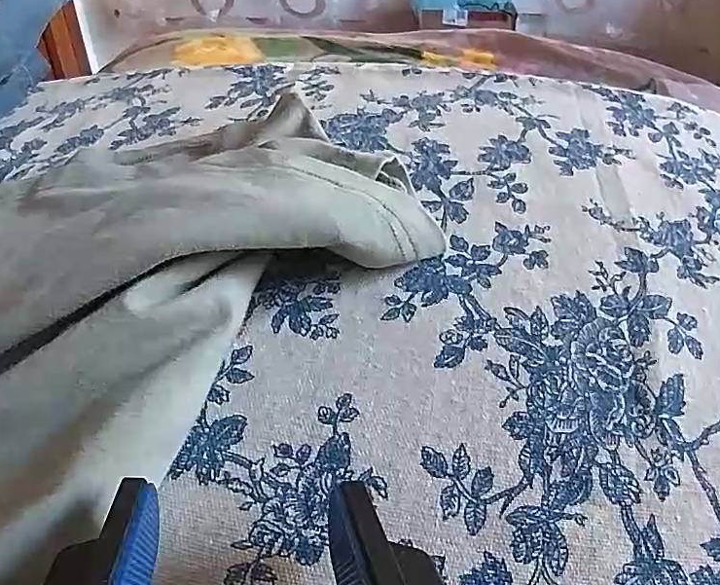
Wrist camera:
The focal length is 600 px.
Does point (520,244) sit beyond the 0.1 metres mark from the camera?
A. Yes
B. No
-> A.
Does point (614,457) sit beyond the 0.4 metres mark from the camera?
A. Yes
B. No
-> B.
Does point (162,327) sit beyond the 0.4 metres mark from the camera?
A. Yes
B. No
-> B.
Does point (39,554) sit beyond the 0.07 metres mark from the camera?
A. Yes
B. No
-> A.
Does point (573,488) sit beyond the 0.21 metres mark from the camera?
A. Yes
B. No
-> B.
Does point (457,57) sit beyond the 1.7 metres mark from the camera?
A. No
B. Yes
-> A.
